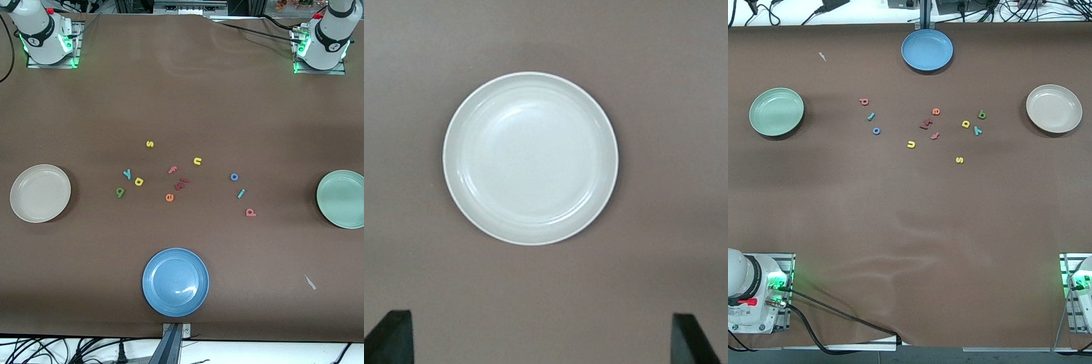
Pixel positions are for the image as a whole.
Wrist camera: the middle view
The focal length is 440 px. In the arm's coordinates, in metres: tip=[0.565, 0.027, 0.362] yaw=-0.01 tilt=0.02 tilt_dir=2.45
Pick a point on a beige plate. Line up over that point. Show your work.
Beige plate: at (529, 158)
Where the gripper would land: (567, 182)
Gap right in the image ~ -0.045 m
Gap up in the image ~ 0.029 m
Image right, in the arm's axes = (cos(yaw), sin(yaw)) = (cos(-0.01), sin(-0.01)) = (1.000, -0.010)
Image up, in the arm's axes = (-sin(yaw), cos(yaw)) = (0.010, 1.000)
Move = gap right * image right + gap up * image up = -0.045 * (1.000, -0.010) + 0.029 * (0.010, 1.000) = (-0.045, 0.029) m
Goal = tip + move = (0.565, 0.027) + (-0.045, 0.029) = (0.520, 0.056) m
Length of the move = sqrt((-0.045)**2 + 0.029**2) = 0.054 m
Already lined up (within 0.02 m)? 0.054 >= 0.02, so no
